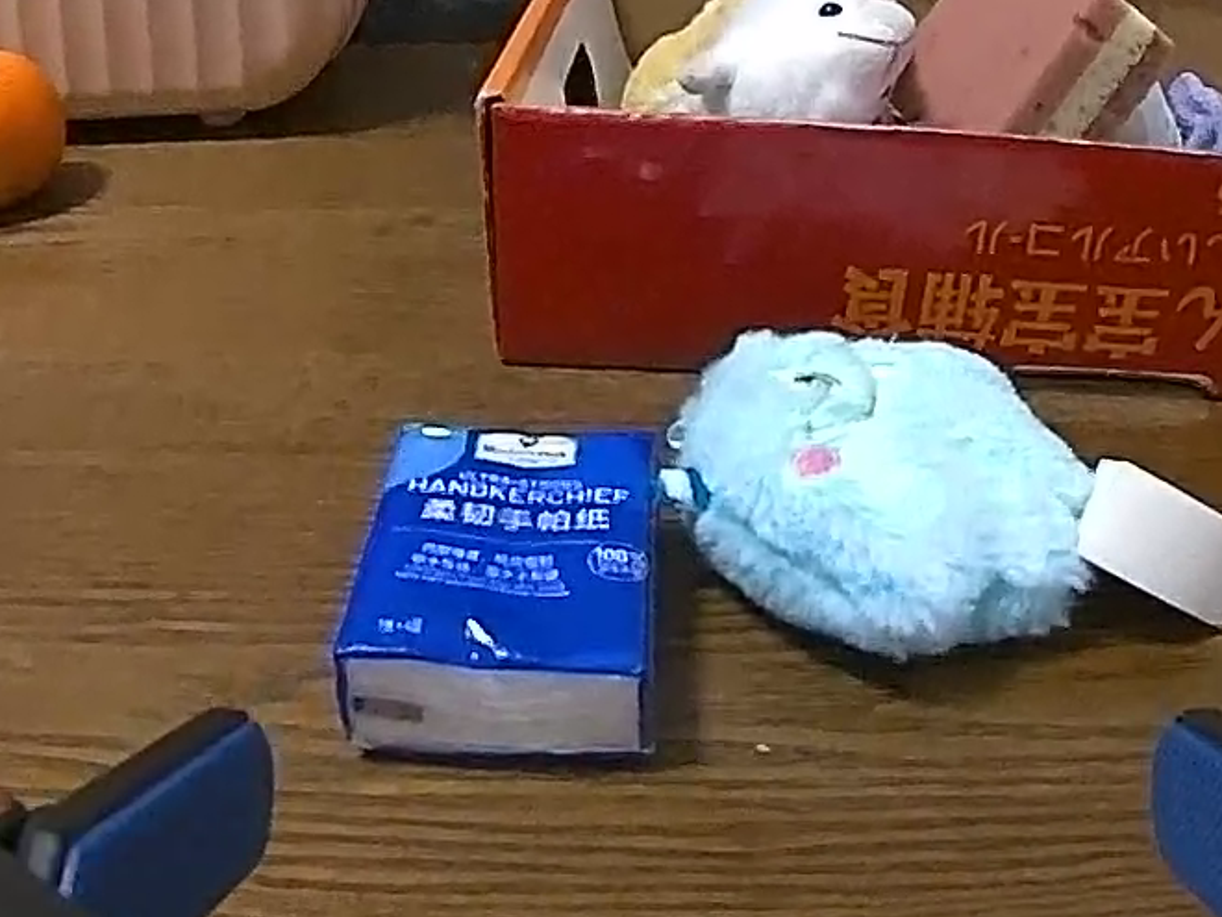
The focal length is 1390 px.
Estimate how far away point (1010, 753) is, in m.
0.241
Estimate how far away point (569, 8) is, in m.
0.441
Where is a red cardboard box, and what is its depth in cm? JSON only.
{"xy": [635, 236], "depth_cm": 33.7}
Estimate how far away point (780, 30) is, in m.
0.370
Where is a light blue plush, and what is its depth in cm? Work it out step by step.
Position in the image: (884, 493)
Edge pixels: (667, 479), (1080, 516)
Apparent size = √((1080 - 667)² + (516 - 479)²) = 415 px
Real size ≈ 8.1 cm
Distance from the camera = focal length · real size / apparent size = 1390 · 8.1 / 415 = 27.1 cm
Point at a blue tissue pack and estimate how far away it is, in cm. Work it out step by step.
Position in the image: (493, 628)
Edge pixels: (350, 590), (652, 598)
Apparent size = √((652 - 350)² + (598 - 590)²) = 302 px
Real size ≈ 5.2 cm
Distance from the camera = focal length · real size / apparent size = 1390 · 5.2 / 302 = 23.9 cm
